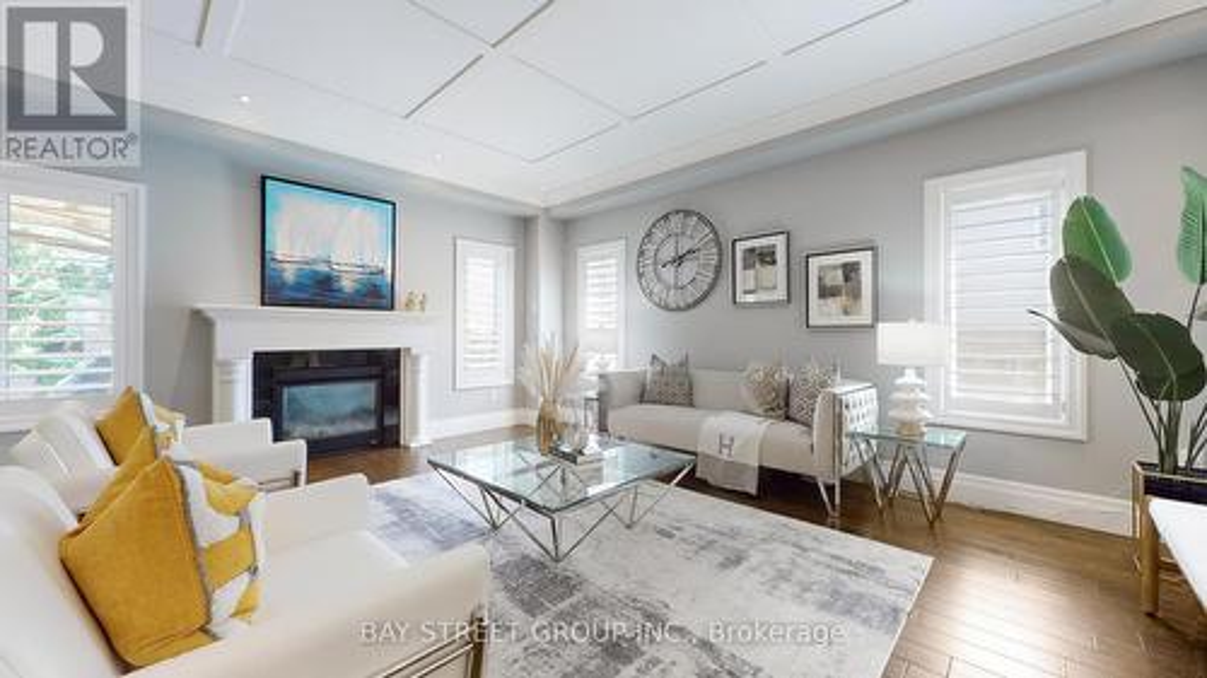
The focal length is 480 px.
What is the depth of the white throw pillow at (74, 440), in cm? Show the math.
Opposite edges: (53, 408), (102, 469)
Real size ~ 25.6 cm
Apparent size = sqrt((102 - 53)**2 + (469 - 408)**2) = 78 px
Distance from the camera = focal length * real size / apparent size = 480 * 25.6 / 78 = 157.5 cm
